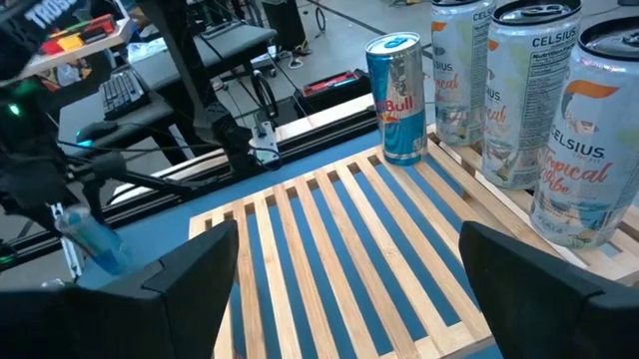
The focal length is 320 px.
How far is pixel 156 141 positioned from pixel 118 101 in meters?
0.205

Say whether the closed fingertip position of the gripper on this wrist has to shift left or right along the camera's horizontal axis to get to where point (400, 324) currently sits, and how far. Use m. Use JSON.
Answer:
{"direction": "right", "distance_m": 0.048}

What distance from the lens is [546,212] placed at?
0.247 metres

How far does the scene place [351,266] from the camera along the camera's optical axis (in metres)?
0.296

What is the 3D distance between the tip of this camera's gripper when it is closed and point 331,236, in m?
0.222

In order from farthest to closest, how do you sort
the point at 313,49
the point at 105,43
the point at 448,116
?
the point at 313,49, the point at 105,43, the point at 448,116

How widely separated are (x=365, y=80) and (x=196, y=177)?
155.0 centimetres

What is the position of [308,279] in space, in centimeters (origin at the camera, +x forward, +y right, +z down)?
(29.1, -1.4, 8.9)

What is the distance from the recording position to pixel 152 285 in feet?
0.202

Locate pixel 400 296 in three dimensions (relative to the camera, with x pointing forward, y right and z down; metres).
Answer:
(0.263, 0.064, 0.095)

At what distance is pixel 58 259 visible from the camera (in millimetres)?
675

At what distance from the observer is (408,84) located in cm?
31.1

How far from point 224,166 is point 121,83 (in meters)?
0.772

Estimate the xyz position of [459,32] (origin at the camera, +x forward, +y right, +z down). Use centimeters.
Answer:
(29.1, 12.5, -13.6)

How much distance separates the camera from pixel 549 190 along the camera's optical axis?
0.770 ft

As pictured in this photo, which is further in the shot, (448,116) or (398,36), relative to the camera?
(448,116)

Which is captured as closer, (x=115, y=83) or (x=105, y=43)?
(x=115, y=83)

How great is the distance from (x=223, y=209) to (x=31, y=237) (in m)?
0.638

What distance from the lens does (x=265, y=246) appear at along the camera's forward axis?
33.3 cm

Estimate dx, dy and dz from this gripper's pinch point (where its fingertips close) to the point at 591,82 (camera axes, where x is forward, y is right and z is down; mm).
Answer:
(65, 136, -73)

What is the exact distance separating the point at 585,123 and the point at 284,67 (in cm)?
352.0

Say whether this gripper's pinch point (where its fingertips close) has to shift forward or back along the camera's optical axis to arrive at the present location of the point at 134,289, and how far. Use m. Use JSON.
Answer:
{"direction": "back", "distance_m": 0.049}

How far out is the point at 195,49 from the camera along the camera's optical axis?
1.931 ft

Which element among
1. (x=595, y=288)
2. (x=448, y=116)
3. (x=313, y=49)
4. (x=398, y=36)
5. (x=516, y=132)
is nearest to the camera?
(x=595, y=288)

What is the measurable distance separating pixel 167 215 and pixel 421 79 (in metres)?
0.600

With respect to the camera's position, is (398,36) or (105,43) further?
(105,43)

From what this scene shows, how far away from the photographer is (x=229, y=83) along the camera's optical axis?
3.624 m
